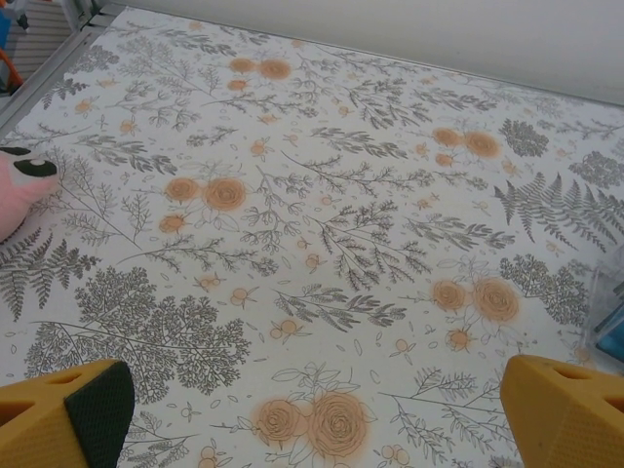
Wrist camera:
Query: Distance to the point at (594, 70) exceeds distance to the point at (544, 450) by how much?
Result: 0.450m
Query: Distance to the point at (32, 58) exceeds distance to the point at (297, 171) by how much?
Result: 0.099m
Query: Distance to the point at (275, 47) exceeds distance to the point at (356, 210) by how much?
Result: 0.130m
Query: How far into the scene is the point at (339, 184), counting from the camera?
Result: 0.385m
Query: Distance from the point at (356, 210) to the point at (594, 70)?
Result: 0.435m
